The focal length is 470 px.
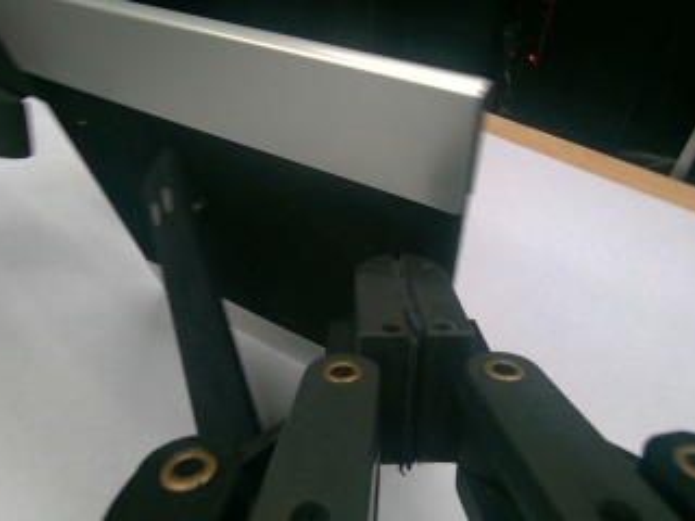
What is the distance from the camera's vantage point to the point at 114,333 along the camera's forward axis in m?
0.233

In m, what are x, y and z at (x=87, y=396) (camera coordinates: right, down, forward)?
(-0.112, 0.059, 0.205)

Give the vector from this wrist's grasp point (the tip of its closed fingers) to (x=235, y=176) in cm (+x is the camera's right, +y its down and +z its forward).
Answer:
(-4.2, -3.0, 2.0)

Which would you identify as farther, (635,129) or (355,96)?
(635,129)

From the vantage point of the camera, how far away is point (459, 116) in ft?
0.311

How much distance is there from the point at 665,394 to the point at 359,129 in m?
0.213

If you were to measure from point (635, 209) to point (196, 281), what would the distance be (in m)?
0.337

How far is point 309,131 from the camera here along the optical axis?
98 mm

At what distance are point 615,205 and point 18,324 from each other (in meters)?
0.387

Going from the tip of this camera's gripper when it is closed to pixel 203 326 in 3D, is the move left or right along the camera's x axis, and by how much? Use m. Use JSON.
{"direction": "left", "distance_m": 0.048}

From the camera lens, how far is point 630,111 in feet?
4.689

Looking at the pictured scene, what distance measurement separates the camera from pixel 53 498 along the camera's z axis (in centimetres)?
17.2

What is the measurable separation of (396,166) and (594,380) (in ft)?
0.613

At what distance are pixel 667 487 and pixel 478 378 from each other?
0.024 metres

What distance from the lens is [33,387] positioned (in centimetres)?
20.7

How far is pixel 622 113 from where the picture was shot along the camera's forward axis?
1.446 meters

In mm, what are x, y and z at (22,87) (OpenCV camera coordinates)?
(-117, -62, 171)

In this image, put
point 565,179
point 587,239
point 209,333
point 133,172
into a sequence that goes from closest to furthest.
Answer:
1. point 209,333
2. point 133,172
3. point 587,239
4. point 565,179

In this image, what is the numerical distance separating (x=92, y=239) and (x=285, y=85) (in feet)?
0.766

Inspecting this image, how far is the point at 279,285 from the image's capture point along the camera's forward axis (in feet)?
0.587

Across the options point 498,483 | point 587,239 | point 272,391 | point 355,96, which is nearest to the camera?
point 498,483

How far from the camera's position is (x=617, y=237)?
12.40 inches

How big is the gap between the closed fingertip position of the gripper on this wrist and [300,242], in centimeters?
4.0

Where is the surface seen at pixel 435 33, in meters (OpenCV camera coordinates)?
(0.292, -0.752, 1.551)

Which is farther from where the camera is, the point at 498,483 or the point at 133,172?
the point at 133,172

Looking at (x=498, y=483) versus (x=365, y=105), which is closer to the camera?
(x=498, y=483)

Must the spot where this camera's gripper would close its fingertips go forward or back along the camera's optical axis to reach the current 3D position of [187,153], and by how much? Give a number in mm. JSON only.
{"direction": "forward", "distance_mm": 30}
